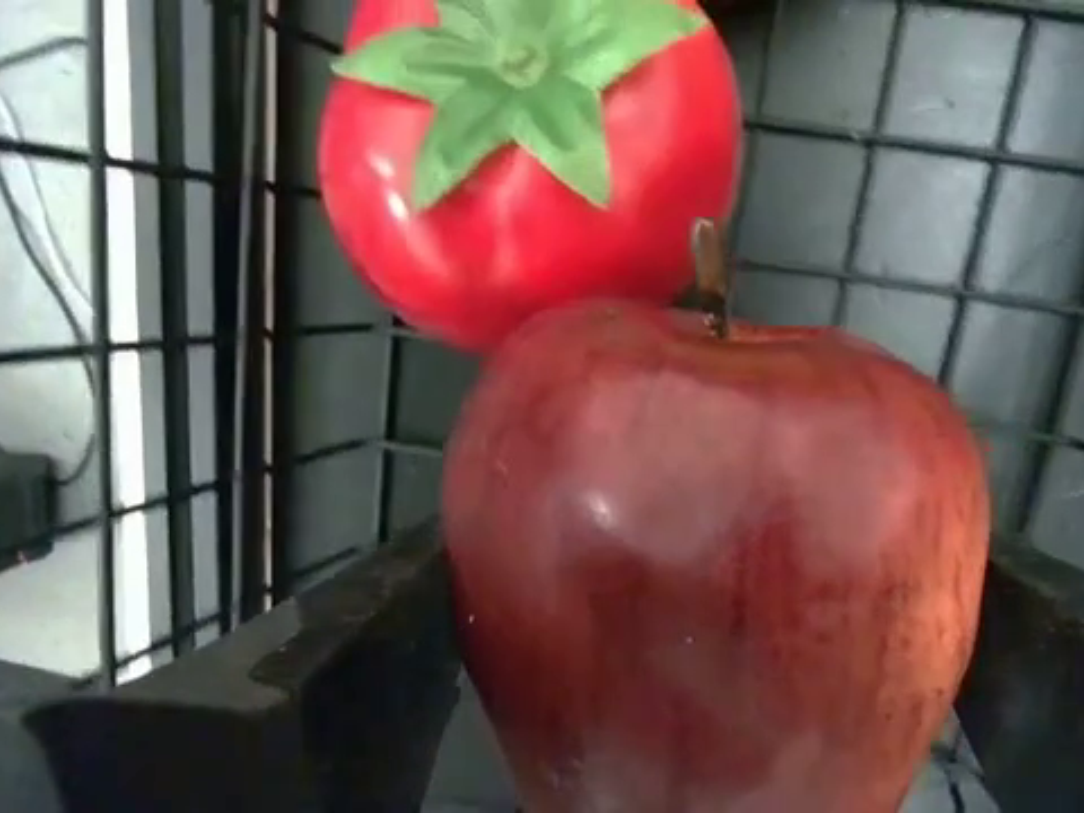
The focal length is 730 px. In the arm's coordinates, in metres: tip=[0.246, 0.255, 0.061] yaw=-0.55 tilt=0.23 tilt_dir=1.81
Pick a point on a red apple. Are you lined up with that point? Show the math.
Red apple: pixel (714, 567)
Where the gripper would land: (697, 540)
Error right in the picture ≈ 0.005 m
Error up in the picture ≈ 0.013 m (measured parallel to the ground, though from here the point appears below the landing spot)
Picture right, in the arm's axes = (cos(yaw), sin(yaw)) = (cos(-0.55), sin(-0.55)) = (0.853, -0.523)
Picture up, in the arm's axes = (-sin(yaw), cos(yaw)) = (0.523, 0.853)
Move = error right * picture right + error up * picture up = 0.005 * (0.853, -0.523) + 0.013 * (0.523, 0.853) = (0.011, 0.008) m
New position = tip + move = (0.246, 0.255) + (0.011, 0.008) = (0.257, 0.263) m
Length of the move = sqrt(0.011^2 + 0.008^2) = 0.014 m
Lined up (within 0.02 m)? 0.014 < 0.02, so yes
